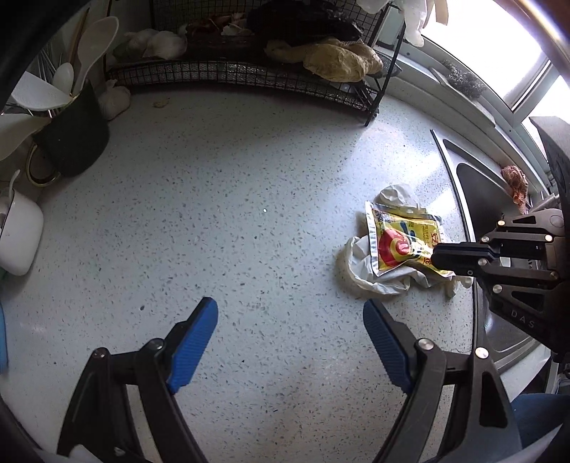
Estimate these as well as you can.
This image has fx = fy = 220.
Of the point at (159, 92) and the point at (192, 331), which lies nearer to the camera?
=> point at (192, 331)
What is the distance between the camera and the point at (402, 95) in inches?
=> 11.4
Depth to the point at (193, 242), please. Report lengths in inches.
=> 6.2
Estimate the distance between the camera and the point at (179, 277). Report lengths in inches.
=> 5.7
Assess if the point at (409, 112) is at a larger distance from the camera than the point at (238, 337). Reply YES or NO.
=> YES
